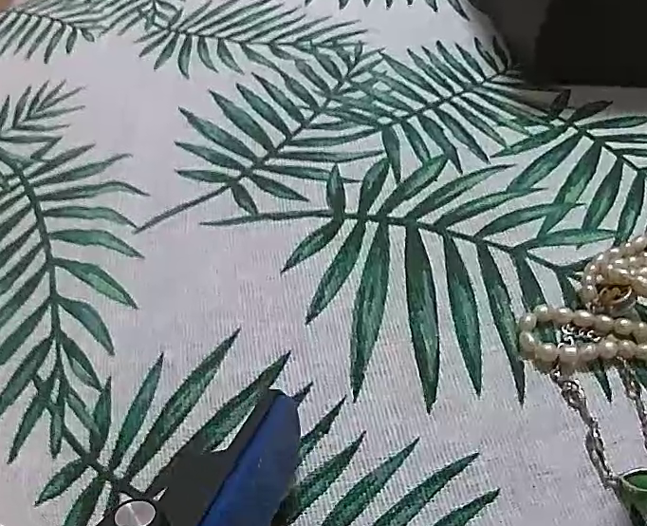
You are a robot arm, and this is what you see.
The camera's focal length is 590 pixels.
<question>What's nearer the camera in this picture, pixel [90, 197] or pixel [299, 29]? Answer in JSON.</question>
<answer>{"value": "pixel [90, 197]"}</answer>
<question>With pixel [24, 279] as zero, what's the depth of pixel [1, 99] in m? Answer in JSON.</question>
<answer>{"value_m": 0.067}</answer>
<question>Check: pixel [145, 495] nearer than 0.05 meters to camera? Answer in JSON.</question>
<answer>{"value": false}</answer>
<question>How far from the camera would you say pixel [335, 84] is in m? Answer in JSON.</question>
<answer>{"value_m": 0.224}</answer>
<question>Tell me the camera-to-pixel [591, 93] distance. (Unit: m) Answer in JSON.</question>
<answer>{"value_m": 0.219}</answer>
